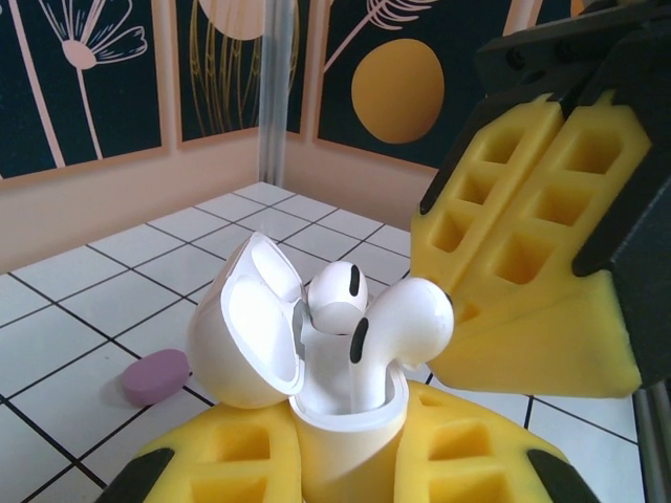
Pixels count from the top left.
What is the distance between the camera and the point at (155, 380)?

That's 36.5 centimetres.

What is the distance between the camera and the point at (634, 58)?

That's 8.0 centimetres.

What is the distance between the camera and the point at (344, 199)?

That's 87.4 centimetres.

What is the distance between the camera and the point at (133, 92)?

That's 59.3 centimetres.

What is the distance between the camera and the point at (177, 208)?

That's 73.7 centimetres.

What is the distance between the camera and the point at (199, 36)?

That's 66.1 centimetres.

